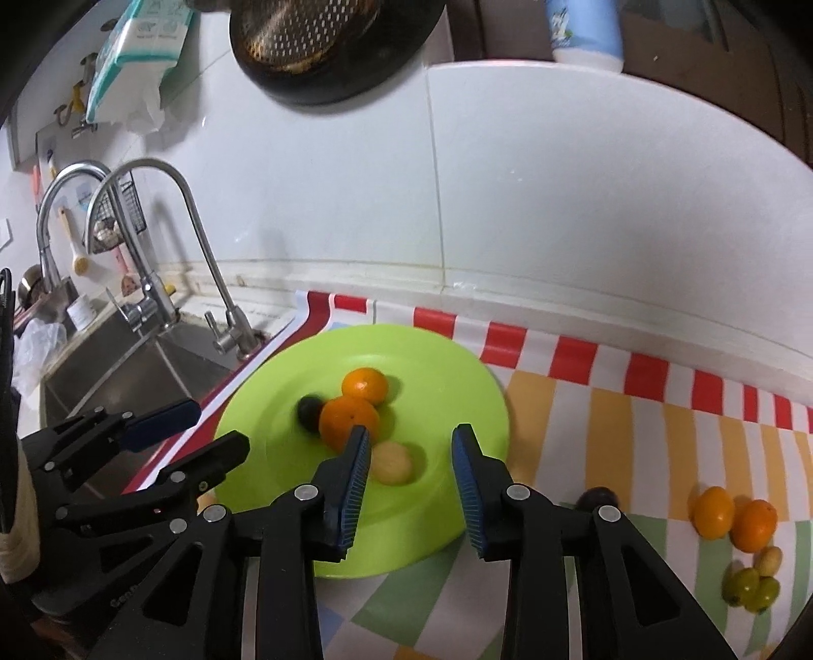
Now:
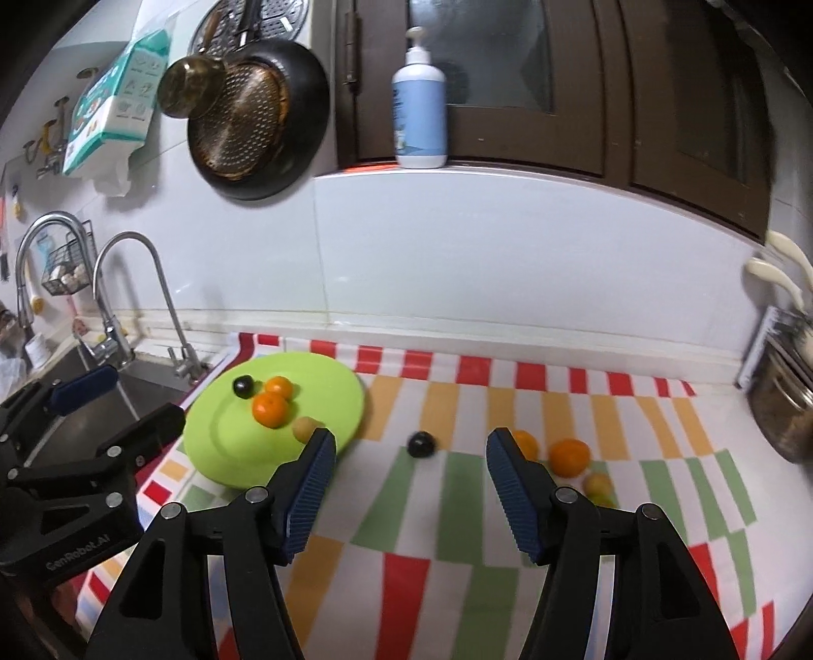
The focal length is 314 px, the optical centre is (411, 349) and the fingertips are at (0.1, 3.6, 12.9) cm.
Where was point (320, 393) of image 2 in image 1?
[431, 394]
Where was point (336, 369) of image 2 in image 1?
[455, 357]
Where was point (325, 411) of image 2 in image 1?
[439, 425]
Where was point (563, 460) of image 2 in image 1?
[749, 529]
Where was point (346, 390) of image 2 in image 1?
[473, 392]
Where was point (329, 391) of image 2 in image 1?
[444, 392]
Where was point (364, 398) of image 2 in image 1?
[505, 408]
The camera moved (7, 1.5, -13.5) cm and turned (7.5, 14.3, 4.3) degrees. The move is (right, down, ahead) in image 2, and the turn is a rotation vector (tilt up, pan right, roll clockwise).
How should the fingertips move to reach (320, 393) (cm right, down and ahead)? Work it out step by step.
Same point in image 1: (431, 394)
Lens distortion: small
Without the rotation = (431, 394) rotated by (-7.5, -14.3, -4.3) degrees = (356, 439)
Parallax in y = 439 - 393 = 46 px
Pixels from centre = 439 - 349 = 90 px
Depth = (focal length * move down - pixels from centre * move ahead) / parallax = (314 * 1.5 - 90 * (-13.5)) / 46 = (471 - (-1215)) / 46 = 1686 / 46 = 36.7 cm
Right of the camera: about -11.0 cm
Down from the camera: about 5.3 cm
Offset = (right, down, depth) - fingertips = (-11.0, 5.3, 36.7) - (0.1, 3.6, 12.9) = (-11.1, 1.7, 23.8) cm
Between the fingers? no
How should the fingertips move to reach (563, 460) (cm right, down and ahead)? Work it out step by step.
Same point in image 1: (749, 529)
Lens distortion: too large to triangulate
Depth: about 24.9 cm
Right of the camera: about 13.8 cm
Down from the camera: about 10.1 cm
Offset = (right, down, depth) - fingertips = (13.8, 10.1, 24.9) - (0.1, 3.6, 12.9) = (13.7, 6.5, 12.0) cm
Between the fingers? no
